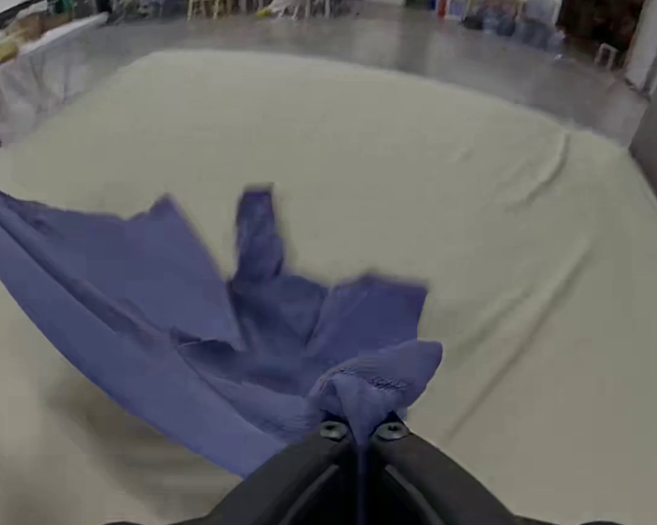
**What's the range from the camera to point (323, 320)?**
about 39.2 cm

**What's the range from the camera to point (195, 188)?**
about 57.1 cm

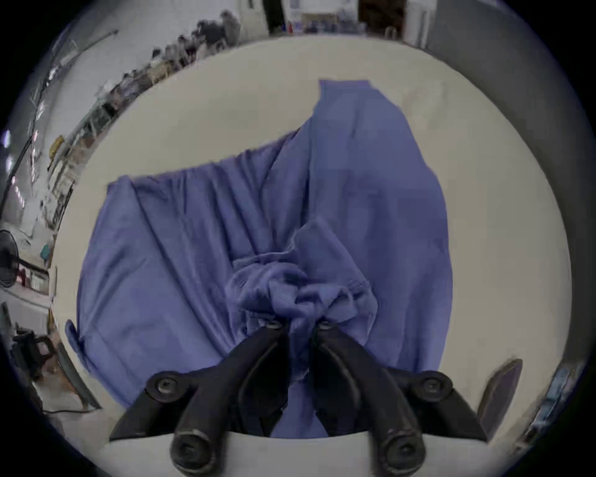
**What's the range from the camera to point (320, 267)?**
about 11.5 cm

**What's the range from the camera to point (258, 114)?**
about 17.4 cm

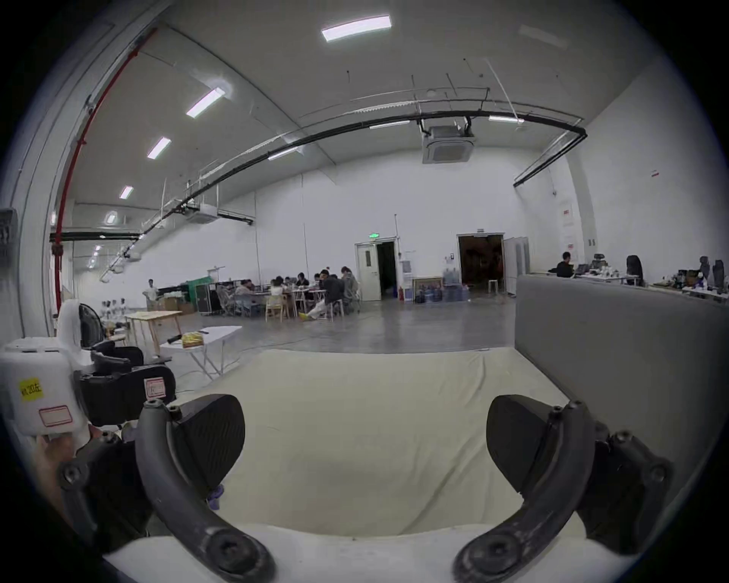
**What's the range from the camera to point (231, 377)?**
about 118.3 cm

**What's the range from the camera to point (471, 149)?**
about 318.7 cm

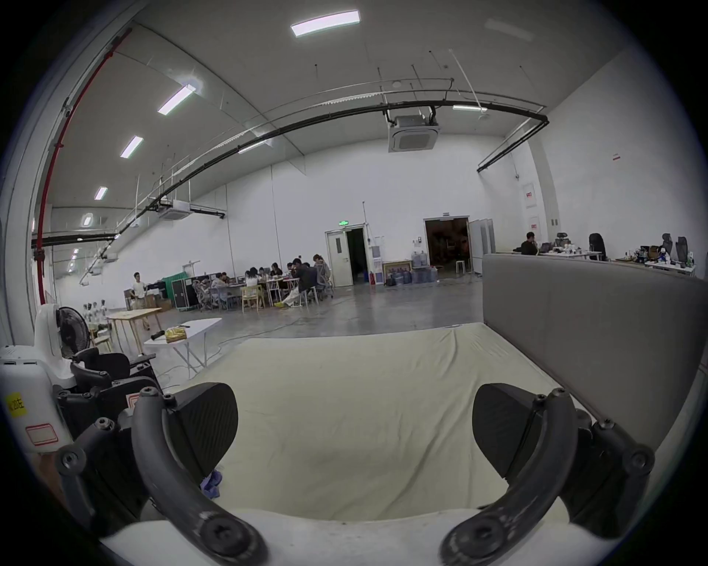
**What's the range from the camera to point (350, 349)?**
about 133.0 cm

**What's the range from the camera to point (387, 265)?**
about 669.3 cm

